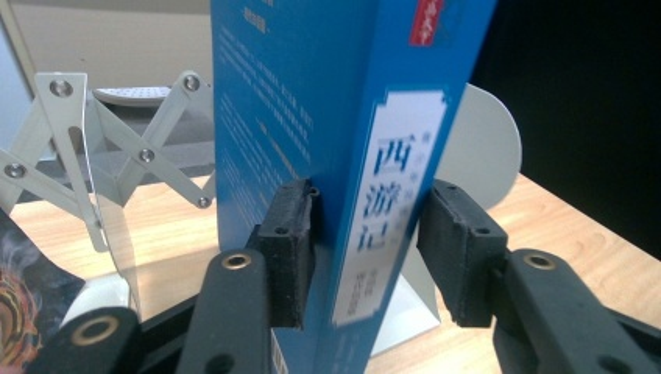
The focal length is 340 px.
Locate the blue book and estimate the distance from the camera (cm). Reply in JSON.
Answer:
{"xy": [343, 147], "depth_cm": 7.7}

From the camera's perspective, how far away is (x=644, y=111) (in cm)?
88.1

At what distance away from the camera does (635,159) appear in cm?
90.3

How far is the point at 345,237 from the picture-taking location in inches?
3.38

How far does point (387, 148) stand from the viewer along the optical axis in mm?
77

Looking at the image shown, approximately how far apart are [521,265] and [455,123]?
6.71 inches

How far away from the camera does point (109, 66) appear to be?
1.192 m

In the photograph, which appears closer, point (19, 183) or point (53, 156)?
point (19, 183)

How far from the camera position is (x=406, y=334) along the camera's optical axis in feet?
0.828

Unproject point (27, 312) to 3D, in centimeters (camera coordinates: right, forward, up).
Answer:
(-18.3, 20.2, -7.6)

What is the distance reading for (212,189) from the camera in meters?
0.271

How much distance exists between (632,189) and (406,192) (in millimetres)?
1154

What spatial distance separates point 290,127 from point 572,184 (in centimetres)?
124.9

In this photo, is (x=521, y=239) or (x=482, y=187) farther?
(x=521, y=239)

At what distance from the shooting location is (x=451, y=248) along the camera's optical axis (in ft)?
0.260

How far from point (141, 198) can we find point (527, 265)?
357 mm

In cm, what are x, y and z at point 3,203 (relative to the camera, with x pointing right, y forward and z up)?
(-19.8, 20.4, -1.0)

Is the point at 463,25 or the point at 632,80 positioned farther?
the point at 632,80
